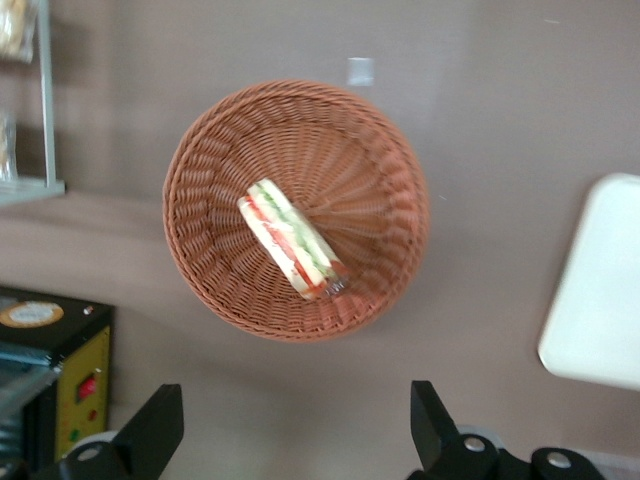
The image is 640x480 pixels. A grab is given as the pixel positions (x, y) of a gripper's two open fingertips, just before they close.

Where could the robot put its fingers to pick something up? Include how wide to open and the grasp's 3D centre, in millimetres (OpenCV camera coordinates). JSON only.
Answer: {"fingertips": [[276, 281], [326, 227]], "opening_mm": 78, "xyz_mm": [-23, 9, 398]}

